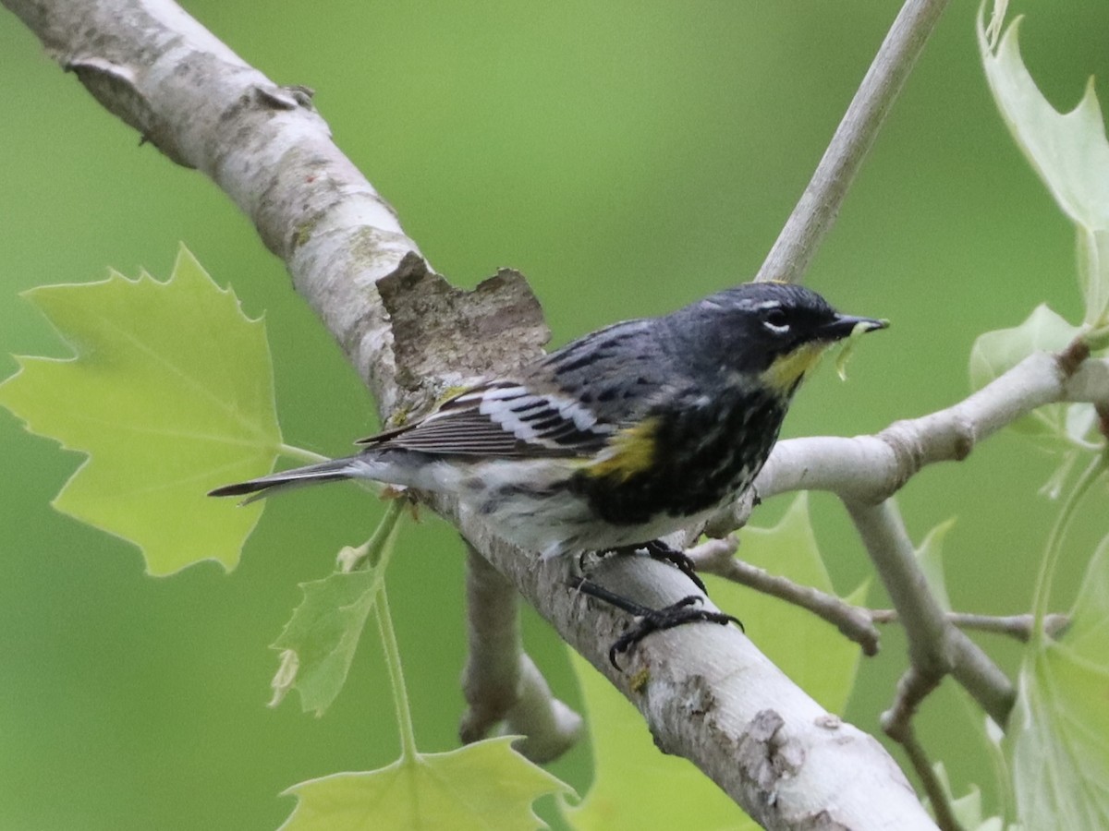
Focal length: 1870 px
Prompt: depth from camera for the yellow-rumped warbler
A) 234 millimeters B) 346 millimeters
Response: B

Prompt: Roughly how long would you say the yellow-rumped warbler is?
A) 269 millimeters B) 563 millimeters C) 129 millimeters D) 1175 millimeters
Response: C

Prompt: Hey, how wide's the yellow-rumped warbler?
A) 52 millimeters B) 101 millimeters
Response: A

